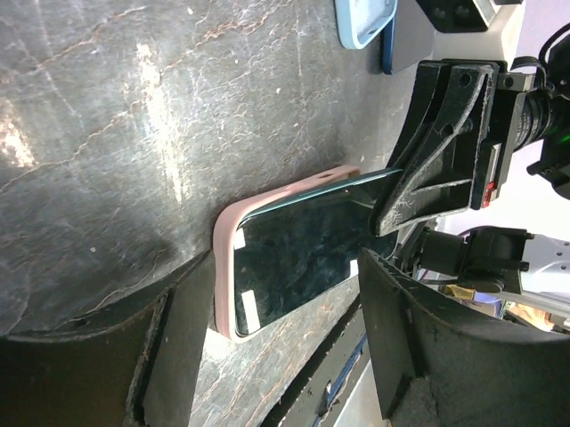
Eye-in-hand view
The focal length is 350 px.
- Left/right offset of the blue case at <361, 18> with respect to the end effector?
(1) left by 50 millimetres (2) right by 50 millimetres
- (2)
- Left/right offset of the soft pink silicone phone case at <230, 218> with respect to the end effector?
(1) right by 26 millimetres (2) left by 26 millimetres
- (2)
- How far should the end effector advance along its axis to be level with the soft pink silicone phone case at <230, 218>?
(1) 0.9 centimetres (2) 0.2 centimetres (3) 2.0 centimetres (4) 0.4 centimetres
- (3)
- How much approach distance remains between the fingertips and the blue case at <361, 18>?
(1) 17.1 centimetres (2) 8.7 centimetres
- (1)
